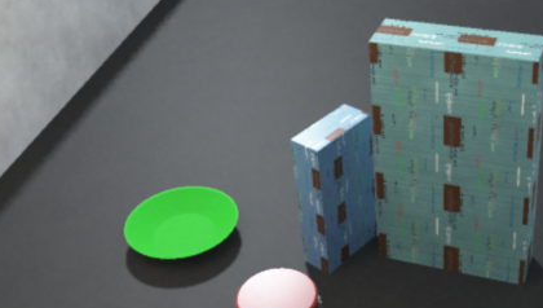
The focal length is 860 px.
Of the box at (335, 187) and the plate at (181, 221), the one in front from the camera's view is the box.
Out of pixel (384, 31) and pixel (195, 290), closest to the camera is pixel (384, 31).
Between pixel (507, 55) and pixel (195, 227), the one that lies farther from the camera is pixel (195, 227).
As the crow flies, the box at (335, 187) to pixel (508, 110) is 220 mm.
The range from the camera to pixel (208, 152) is 1265 mm.
